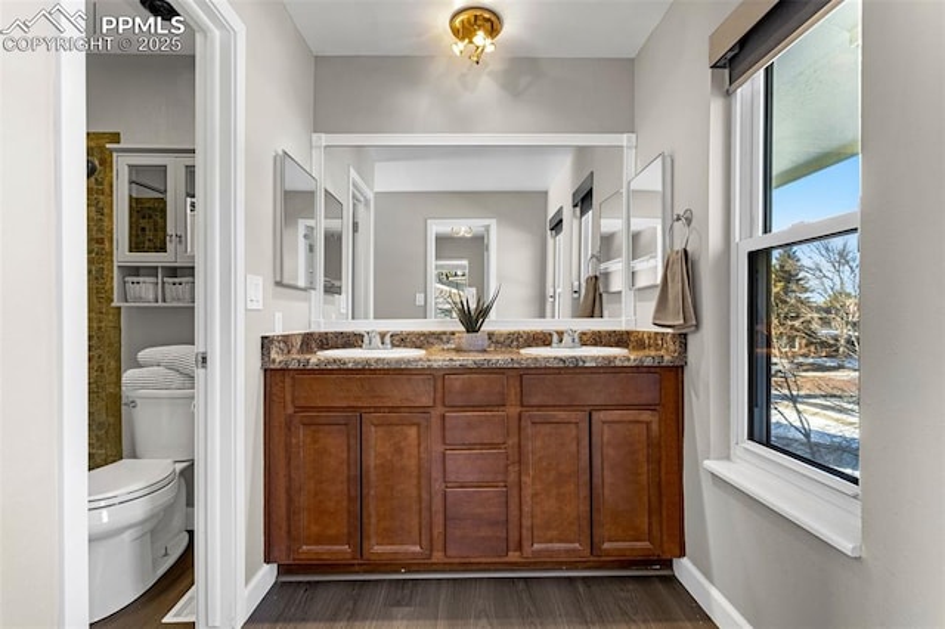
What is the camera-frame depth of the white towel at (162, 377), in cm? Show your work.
Edges: (121, 380), (193, 379)
Real span across the line of sight ≈ 33.7 cm
Span in the image = √((193 − 121)² + (380 − 379)²) = 72 px
Focal length ≈ 510 px
Depth = focal length × real span / span in the image = 510 × 33.7 / 72 = 238.7 cm
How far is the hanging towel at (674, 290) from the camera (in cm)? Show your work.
Edges: (673, 249), (684, 332)
Real span across the line of sight ≈ 31.3 cm
Span in the image = √((684 − 673)² + (332 − 249)²) = 84 px
Depth = focal length × real span / span in the image = 510 × 31.3 / 84 = 190.0 cm
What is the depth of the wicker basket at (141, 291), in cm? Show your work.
Edges: (124, 289), (158, 289)
Real span across the line of sight ≈ 16.7 cm
Span in the image = 158 − 124 = 34 px
Depth = focal length × real span / span in the image = 510 × 16.7 / 34 = 250.5 cm
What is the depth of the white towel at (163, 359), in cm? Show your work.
Edges: (136, 360), (195, 360)
Real span across the line of sight ≈ 27.7 cm
Span in the image = 195 − 136 = 59 px
Depth = focal length × real span / span in the image = 510 × 27.7 / 59 = 239.4 cm
